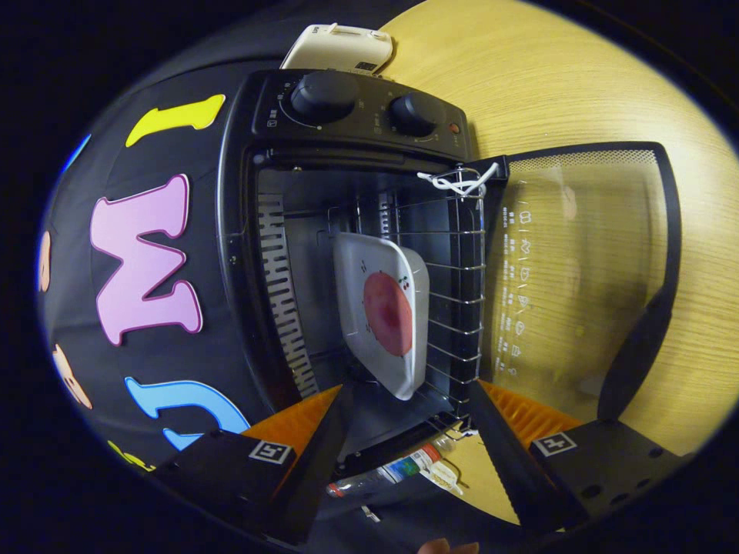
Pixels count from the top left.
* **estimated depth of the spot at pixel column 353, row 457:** 15.1cm.
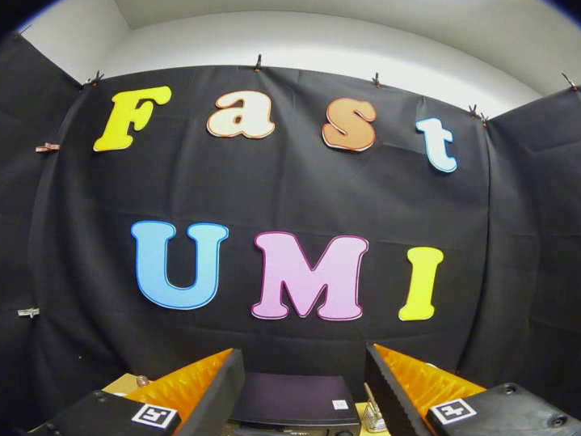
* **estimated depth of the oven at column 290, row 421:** 35.3cm.
